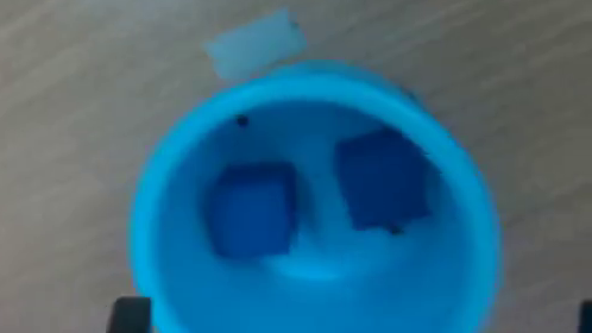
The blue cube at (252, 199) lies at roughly 24.6 cm from the camera.
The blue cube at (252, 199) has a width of 3.1 cm.
